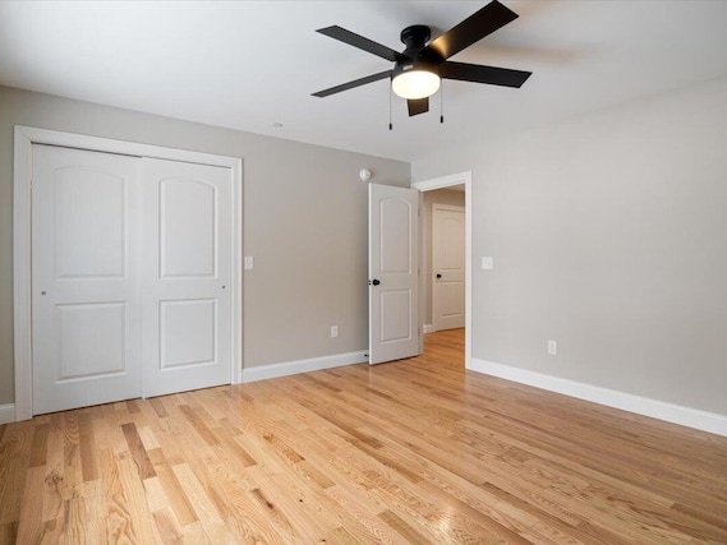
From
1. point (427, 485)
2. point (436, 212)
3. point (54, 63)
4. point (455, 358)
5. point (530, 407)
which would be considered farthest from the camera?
point (436, 212)

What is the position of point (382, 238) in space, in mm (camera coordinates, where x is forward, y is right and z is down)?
(4594, 220, -399)

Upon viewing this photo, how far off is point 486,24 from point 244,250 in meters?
2.80

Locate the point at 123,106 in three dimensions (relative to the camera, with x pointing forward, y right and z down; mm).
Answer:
(3184, -1942, -1343)

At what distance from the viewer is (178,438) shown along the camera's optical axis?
2.58 m

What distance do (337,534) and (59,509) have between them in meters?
1.31

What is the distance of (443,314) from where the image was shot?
693cm

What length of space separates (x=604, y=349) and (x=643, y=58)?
214 cm

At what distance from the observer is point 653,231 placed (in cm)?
304

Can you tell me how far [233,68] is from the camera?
2578mm

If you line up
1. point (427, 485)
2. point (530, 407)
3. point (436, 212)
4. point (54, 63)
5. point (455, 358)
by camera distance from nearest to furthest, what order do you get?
1. point (427, 485)
2. point (54, 63)
3. point (530, 407)
4. point (455, 358)
5. point (436, 212)

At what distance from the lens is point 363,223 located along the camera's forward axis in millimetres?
4680

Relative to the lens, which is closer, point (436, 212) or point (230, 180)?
point (230, 180)

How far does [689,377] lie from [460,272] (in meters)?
4.42

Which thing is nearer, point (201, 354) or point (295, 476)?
point (295, 476)

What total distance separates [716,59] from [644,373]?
217 cm

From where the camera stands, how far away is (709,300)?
279 centimetres

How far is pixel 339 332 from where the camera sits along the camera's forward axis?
4.49 meters

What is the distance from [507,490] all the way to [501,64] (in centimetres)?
250

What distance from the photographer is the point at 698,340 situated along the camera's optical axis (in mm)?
2838

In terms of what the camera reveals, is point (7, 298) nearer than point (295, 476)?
No

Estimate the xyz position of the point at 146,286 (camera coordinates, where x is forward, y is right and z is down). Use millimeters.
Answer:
(3327, -1832, 117)

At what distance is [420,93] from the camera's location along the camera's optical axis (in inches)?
88.4
